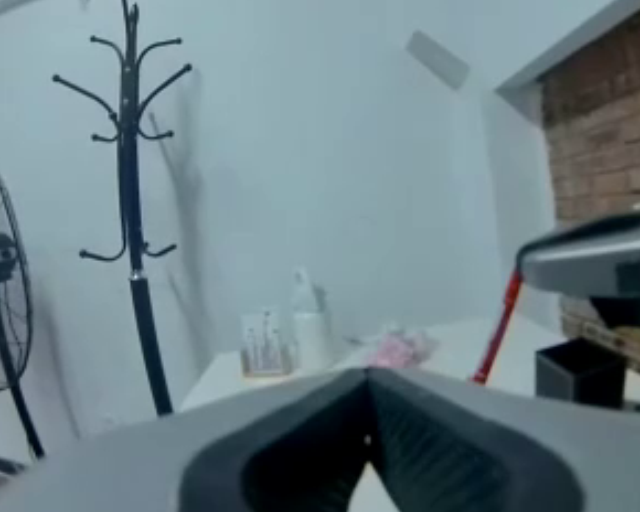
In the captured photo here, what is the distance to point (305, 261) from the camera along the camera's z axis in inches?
40.94

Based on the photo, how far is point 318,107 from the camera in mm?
987

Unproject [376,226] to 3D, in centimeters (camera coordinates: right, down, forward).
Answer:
(17.5, -9.2, 102.5)

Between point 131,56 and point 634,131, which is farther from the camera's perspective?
point 131,56

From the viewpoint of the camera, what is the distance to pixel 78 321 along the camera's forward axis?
1.072m

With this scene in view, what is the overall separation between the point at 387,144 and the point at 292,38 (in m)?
0.483

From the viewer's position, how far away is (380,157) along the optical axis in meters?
1.003

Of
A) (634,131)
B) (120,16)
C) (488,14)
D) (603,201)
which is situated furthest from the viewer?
(120,16)

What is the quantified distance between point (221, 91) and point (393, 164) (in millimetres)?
611

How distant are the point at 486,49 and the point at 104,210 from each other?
4.385 ft

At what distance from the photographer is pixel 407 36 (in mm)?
913

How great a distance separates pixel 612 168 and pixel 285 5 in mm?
1115

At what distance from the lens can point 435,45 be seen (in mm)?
844

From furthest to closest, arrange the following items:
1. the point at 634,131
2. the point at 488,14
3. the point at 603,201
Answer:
the point at 488,14
the point at 603,201
the point at 634,131

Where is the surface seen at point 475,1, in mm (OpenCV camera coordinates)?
(480, -787, 785)

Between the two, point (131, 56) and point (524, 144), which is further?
point (524, 144)

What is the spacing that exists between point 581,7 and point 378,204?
0.747 meters

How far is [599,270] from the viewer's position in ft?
0.499

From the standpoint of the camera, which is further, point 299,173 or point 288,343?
point 299,173

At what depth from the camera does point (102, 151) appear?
3.299 ft

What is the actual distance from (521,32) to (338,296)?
36.15 inches

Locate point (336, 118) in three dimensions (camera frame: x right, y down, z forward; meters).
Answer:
(0.049, -0.435, 0.991)

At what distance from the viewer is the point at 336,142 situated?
99.9 cm
